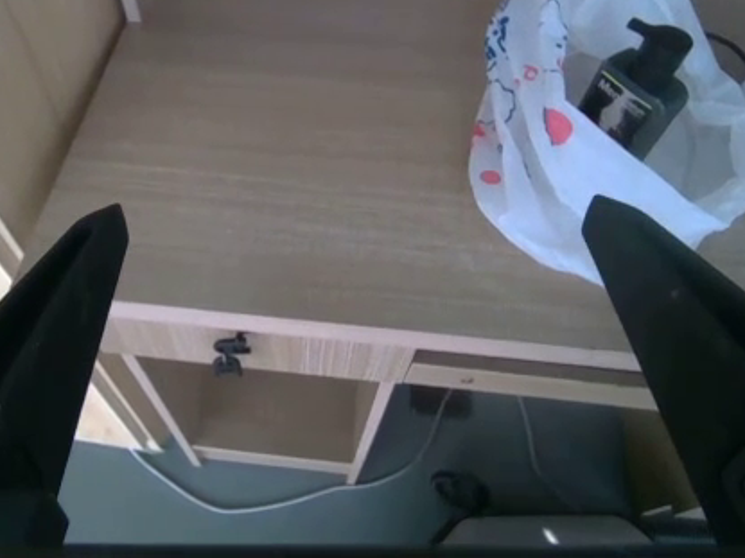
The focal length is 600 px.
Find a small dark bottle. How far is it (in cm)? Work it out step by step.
Location: (634, 99)
Edge pixels: (608, 60), (681, 107)
Size in pixels = √((681 - 608)² + (107 - 60)²) = 87 px
Actual size ≈ 6.1 cm
Depth = focal length × actual size / size in pixels = 600 × 6.1 / 87 = 42.1 cm
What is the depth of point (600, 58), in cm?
56.2
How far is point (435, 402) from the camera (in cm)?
111.7
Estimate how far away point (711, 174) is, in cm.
47.1
